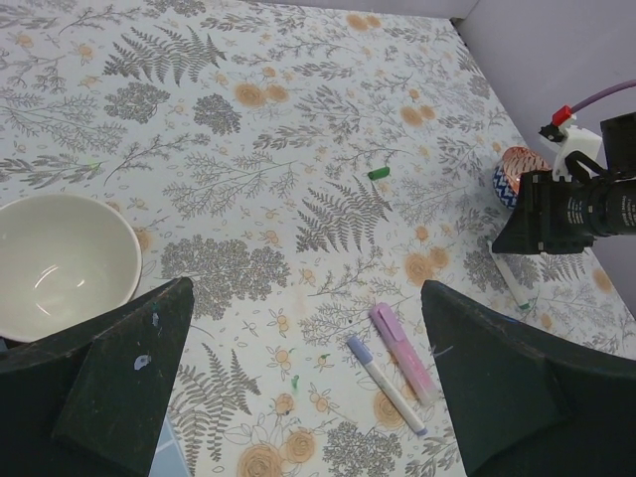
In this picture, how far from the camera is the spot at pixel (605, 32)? From the lens, the spot at pixel (605, 32) is about 620 millimeters away.
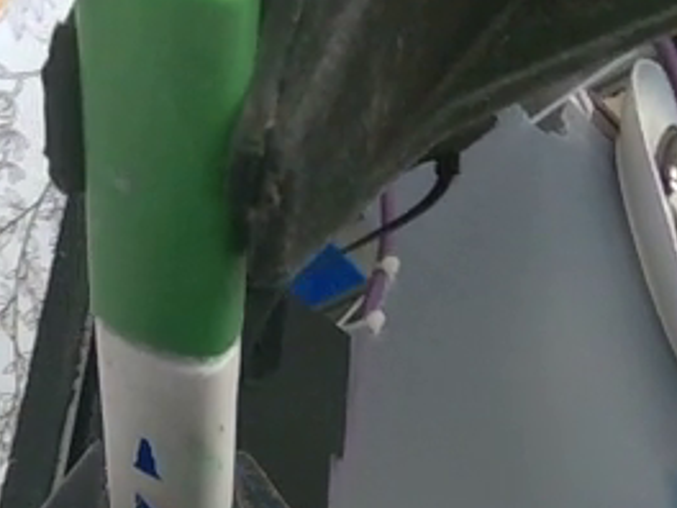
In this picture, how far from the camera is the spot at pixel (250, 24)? From the lens, the spot at pixel (250, 24) is about 66 millimeters away.
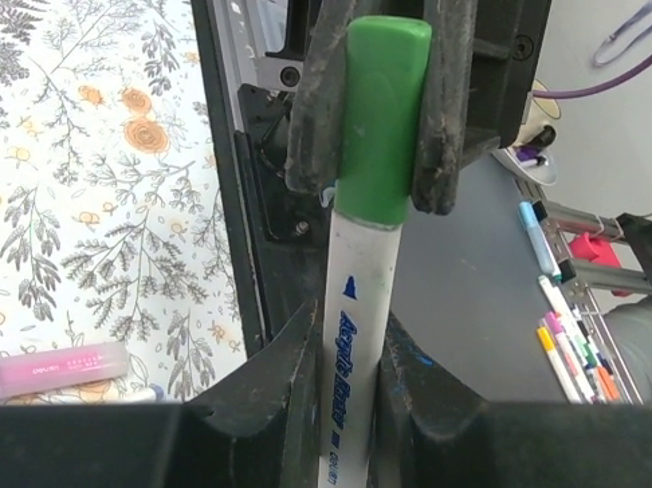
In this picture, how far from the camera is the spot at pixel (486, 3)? From the lens, the spot at pixel (486, 3) is about 124 millimeters away.
